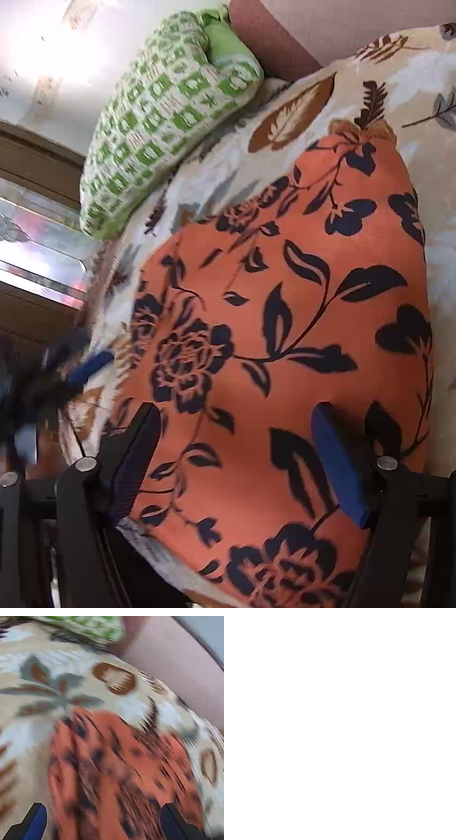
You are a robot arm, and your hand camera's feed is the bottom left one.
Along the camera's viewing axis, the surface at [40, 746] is twenty-one centimetres out.
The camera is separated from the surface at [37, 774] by nineteen centimetres.
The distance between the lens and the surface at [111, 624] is forty centimetres.
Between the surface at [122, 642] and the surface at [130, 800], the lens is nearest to the surface at [130, 800].
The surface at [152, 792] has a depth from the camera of twenty-two centimetres.
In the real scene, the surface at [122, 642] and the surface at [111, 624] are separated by sixteen centimetres, point to point.
